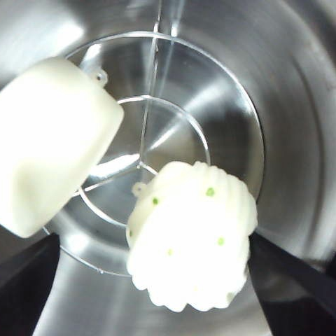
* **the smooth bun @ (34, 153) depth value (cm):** 9.7
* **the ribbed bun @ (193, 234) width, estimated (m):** 0.046
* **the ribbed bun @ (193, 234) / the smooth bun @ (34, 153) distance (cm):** 5.9
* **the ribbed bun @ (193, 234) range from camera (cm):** 10.9
